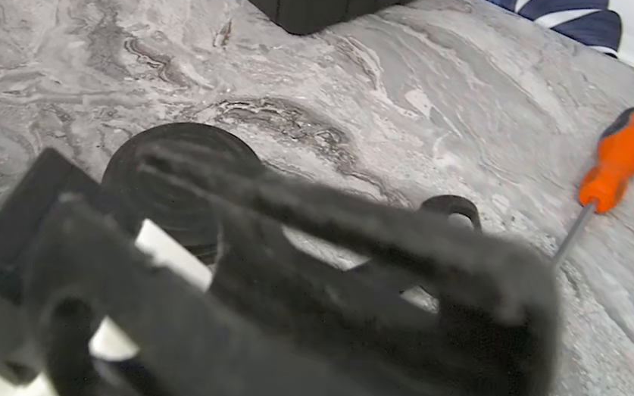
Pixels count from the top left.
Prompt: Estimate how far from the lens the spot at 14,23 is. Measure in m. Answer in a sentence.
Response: The depth of the spot at 14,23 is 0.416m.

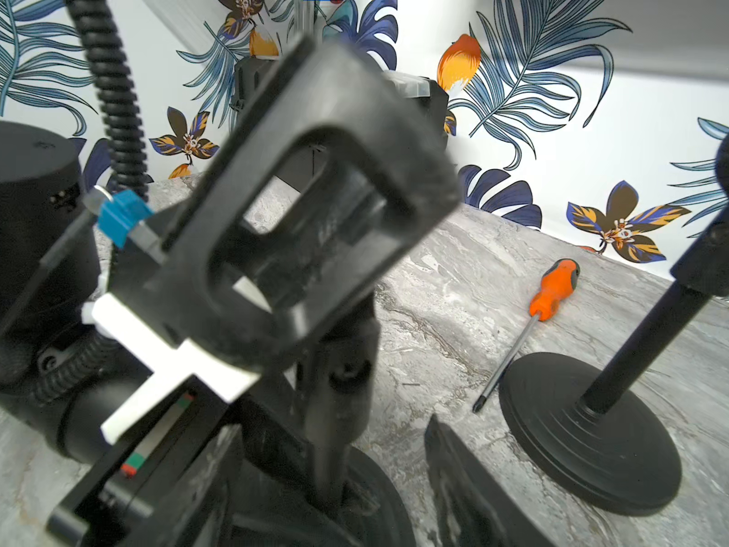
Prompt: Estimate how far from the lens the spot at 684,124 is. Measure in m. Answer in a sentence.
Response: The depth of the spot at 684,124 is 0.422m.

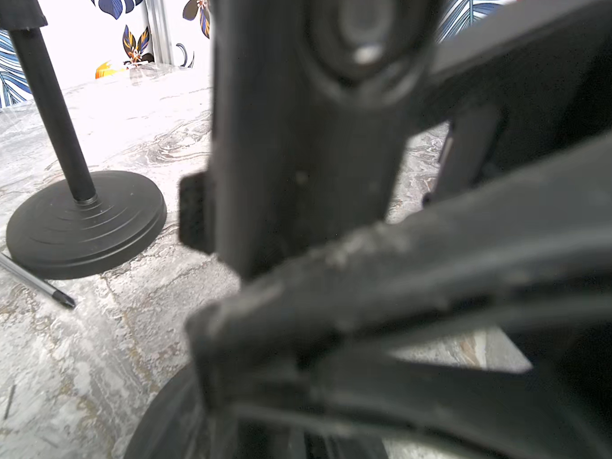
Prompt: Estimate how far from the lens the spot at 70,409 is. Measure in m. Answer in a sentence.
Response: The depth of the spot at 70,409 is 0.130m.

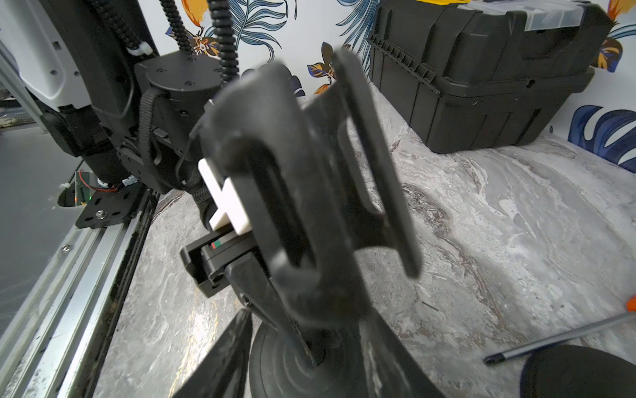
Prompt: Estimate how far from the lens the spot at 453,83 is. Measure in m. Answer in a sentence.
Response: The depth of the spot at 453,83 is 0.315m.

